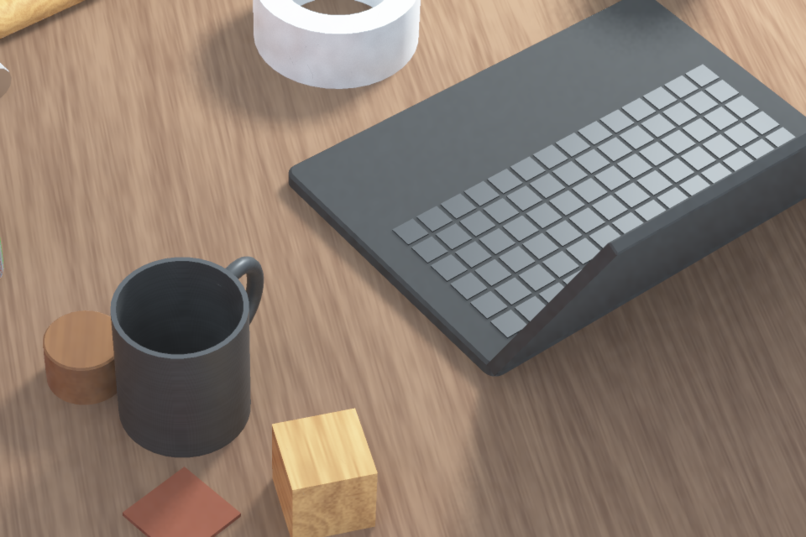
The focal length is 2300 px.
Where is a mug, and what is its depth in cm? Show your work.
Location: (185, 321)
Opposite edges: (186, 257), (188, 457)
Size in the image = √((188 − 186)² + (457 − 257)²) = 200 px
True size ≈ 11.4 cm
Distance from the camera = focal length × true size ÷ size in the image = 2300 × 11.4 ÷ 200 = 131.1 cm
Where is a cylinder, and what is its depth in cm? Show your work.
Location: (81, 357)
Opposite edges: (75, 311), (82, 404)
Size in the image = √((82 − 75)² + (404 − 311)²) = 93 px
True size ≈ 5.5 cm
Distance from the camera = focal length × true size ÷ size in the image = 2300 × 5.5 ÷ 93 = 136.0 cm
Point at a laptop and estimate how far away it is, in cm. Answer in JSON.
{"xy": [562, 180], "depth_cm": 145.7}
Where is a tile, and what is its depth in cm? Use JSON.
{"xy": [181, 509], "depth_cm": 127.8}
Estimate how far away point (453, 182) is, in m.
1.453
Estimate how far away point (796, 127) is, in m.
1.500
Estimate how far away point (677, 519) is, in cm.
129.0
